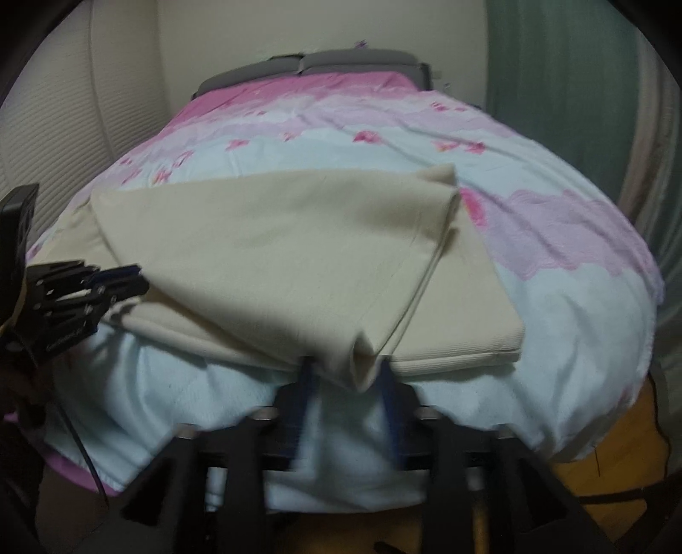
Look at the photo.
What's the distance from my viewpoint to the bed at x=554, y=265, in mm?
207 millimetres
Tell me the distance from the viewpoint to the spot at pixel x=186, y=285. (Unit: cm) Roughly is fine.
16 centimetres
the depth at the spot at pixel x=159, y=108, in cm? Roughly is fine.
154 centimetres
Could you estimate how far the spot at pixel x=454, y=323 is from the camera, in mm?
161 millimetres
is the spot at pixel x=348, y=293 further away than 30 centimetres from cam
No
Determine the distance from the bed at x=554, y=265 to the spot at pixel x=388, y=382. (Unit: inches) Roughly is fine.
9 inches
